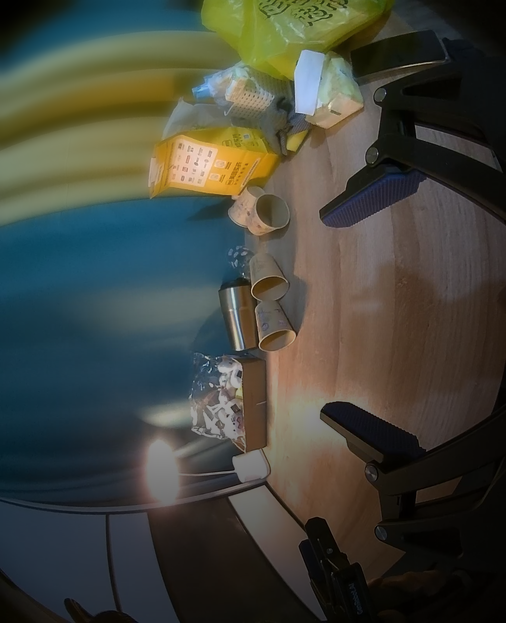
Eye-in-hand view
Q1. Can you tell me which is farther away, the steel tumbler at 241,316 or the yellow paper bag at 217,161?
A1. The steel tumbler.

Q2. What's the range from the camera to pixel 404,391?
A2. Roughly 24.4 centimetres.

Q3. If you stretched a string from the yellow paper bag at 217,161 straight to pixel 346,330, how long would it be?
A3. Roughly 39.0 centimetres.

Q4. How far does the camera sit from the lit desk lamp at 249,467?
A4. Roughly 60.0 centimetres.

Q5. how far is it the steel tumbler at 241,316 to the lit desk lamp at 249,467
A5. Roughly 44.2 centimetres.

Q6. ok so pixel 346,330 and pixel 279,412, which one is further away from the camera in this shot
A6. Pixel 279,412.

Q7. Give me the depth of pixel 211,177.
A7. Roughly 44.6 centimetres.

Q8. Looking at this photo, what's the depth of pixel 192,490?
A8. Roughly 55.3 centimetres.

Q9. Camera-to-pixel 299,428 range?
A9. Roughly 45.5 centimetres.

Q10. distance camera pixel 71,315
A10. Roughly 45.2 centimetres.

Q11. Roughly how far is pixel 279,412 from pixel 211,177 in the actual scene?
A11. Roughly 54.6 centimetres.

